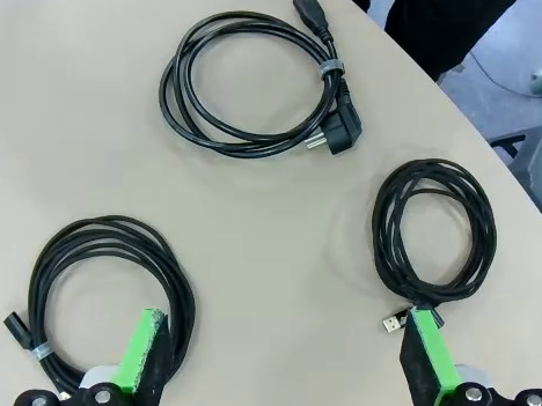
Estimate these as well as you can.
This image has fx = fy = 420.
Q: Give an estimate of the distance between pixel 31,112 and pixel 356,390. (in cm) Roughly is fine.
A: 40 cm
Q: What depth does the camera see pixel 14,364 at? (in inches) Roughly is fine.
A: 12 in
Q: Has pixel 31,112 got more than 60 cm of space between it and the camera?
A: no
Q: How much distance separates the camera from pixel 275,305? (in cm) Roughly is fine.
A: 35 cm
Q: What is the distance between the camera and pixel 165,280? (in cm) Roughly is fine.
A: 33 cm
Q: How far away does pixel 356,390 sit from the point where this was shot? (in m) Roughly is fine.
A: 0.35 m
